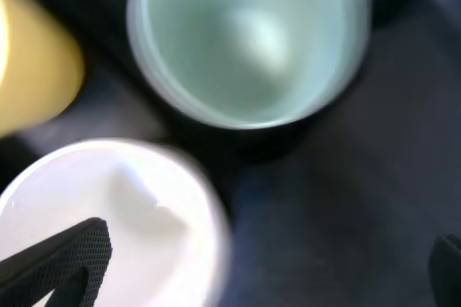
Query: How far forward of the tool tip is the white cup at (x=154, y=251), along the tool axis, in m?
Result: Close to 0.060 meters.
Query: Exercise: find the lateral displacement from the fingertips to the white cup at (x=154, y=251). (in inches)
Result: Approximately 2.6 inches left.
